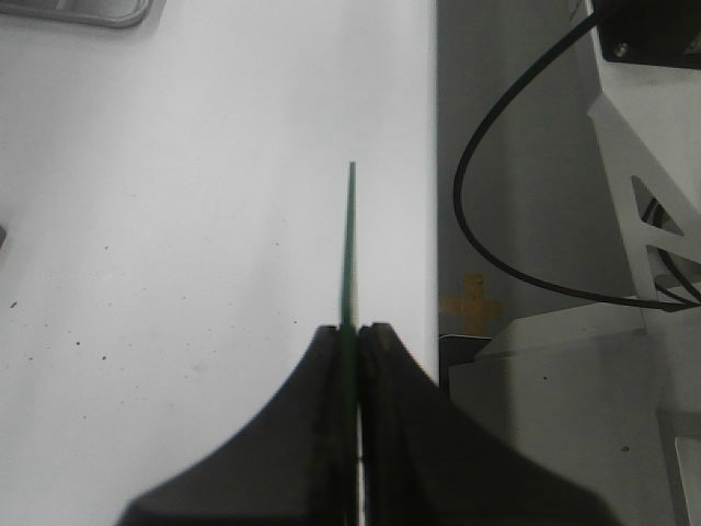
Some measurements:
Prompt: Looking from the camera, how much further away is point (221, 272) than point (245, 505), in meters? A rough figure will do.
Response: 0.21 m

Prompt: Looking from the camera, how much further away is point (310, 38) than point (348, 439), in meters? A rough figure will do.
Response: 0.25 m

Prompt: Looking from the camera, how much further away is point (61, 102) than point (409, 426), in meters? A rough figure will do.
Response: 0.23 m

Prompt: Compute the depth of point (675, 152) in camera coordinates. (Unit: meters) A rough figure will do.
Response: 0.36 m

